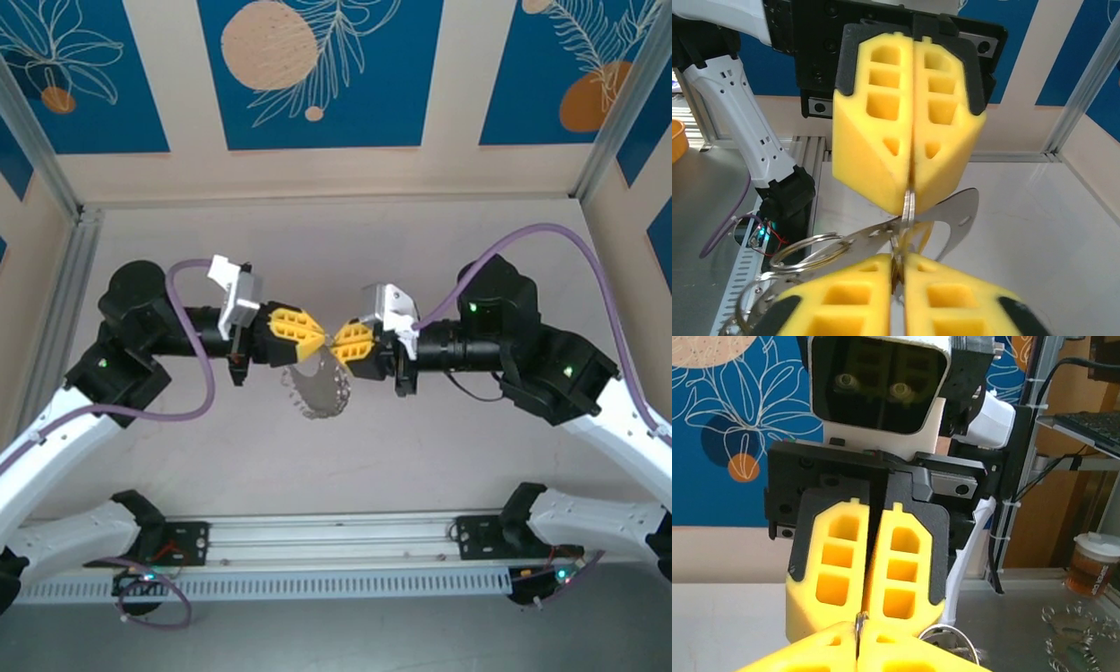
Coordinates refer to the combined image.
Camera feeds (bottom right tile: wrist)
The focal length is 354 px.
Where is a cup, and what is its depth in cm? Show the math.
Pixel: (1094, 563)
Endpoints: (1089, 595), (1102, 534)
Size in the image = sqrt((1102 - 1089)^2 + (595 - 534)^2) = 62 px
Actual size: about 14.3 cm
Depth = focal length * actual size / size in the image = 354 * 14.3 / 62 = 81.6 cm
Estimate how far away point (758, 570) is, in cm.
80.4
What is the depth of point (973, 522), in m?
0.174
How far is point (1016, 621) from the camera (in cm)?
71.2
